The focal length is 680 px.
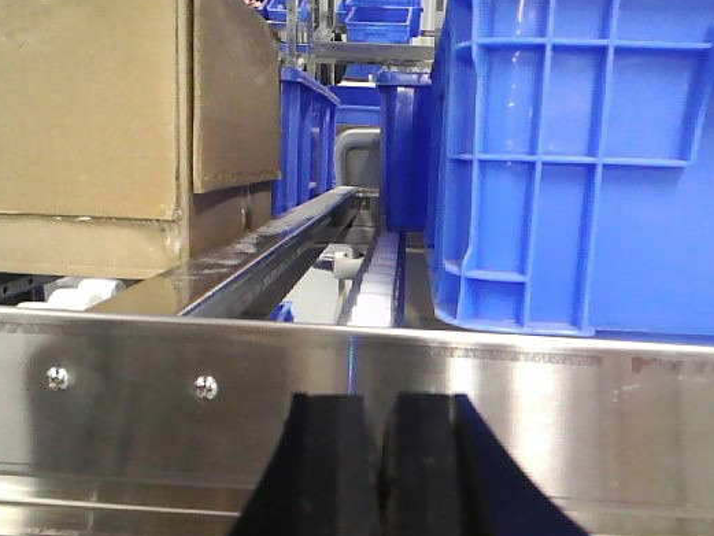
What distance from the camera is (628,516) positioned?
0.849ft

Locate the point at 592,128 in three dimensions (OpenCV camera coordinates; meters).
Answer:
(0.103, -0.061, 0.292)

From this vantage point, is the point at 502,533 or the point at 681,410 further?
the point at 681,410

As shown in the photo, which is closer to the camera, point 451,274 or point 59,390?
point 59,390

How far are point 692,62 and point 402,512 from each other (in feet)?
0.873

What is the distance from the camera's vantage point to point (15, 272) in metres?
0.434

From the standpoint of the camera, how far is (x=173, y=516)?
269 millimetres

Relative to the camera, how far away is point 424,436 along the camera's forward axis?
0.331 ft

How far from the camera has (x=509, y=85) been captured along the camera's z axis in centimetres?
29.6

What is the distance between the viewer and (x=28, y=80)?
40.9 centimetres

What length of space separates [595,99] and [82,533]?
0.899 ft

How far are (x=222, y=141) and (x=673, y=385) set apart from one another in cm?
33.6

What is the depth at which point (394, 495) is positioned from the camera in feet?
0.290

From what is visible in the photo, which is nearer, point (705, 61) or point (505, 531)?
point (505, 531)

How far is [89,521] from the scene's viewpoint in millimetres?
271

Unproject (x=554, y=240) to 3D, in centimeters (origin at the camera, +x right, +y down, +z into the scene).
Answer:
(8.9, -1.2, 30.2)

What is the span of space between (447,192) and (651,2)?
0.121 meters

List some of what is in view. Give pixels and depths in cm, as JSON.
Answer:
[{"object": "blue bin", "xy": [640, 144], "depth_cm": 29.1}, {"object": "rail", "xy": [626, 420], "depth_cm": 26.0}]
